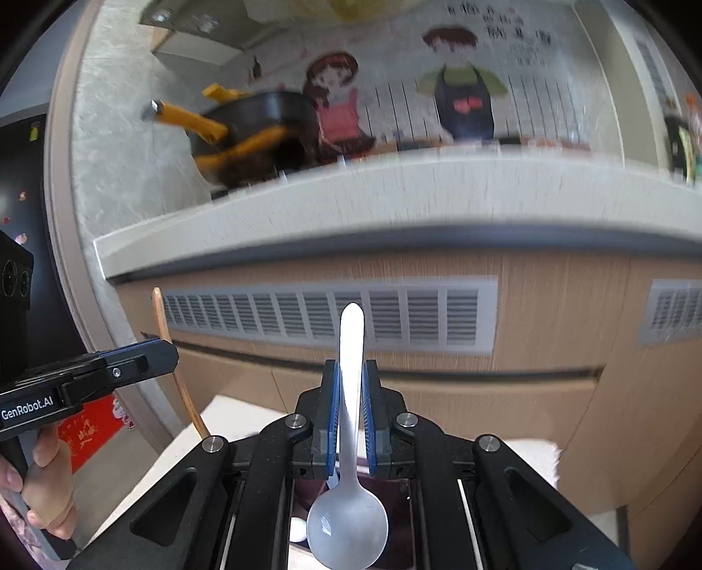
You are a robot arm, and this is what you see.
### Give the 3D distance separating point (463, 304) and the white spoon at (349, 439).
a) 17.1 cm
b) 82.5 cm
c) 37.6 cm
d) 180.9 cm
a

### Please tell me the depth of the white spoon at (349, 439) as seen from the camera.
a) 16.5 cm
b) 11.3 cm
b

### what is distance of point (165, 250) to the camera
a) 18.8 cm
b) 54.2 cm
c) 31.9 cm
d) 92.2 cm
c

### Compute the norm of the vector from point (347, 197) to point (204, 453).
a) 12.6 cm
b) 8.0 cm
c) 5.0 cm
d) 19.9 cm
d

